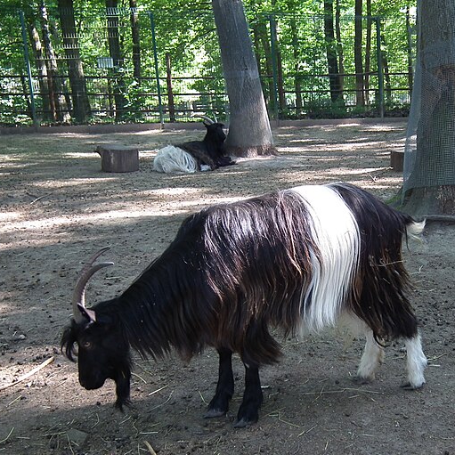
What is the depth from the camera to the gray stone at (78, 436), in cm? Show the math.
Opposite edges: (65, 433), (87, 440)
True size across the view: about 11.5 cm
Size in pixels = sqrt((87 - 65)^2 + (440 - 433)^2) = 23 px
Focal length: about 670 px
Depth = focal length * true size / size in pixels = 670 * 11.5 / 23 = 335.0 cm
